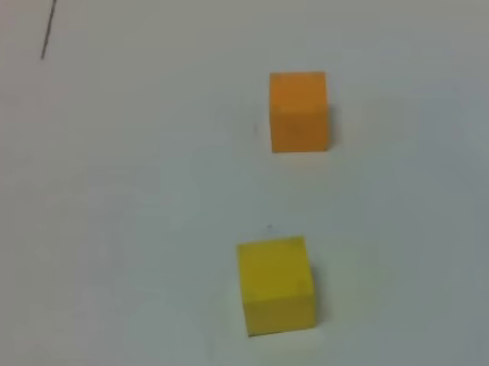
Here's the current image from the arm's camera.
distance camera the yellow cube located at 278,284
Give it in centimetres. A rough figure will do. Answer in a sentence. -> The yellow cube located at 278,284 is at a depth of 38 cm.
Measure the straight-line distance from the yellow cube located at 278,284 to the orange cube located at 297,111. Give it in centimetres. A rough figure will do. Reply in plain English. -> Straight-line distance, the yellow cube located at 278,284 to the orange cube located at 297,111: 14 cm.
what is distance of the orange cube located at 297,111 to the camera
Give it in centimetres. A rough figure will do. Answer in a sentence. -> The camera sees the orange cube located at 297,111 at a depth of 47 cm.
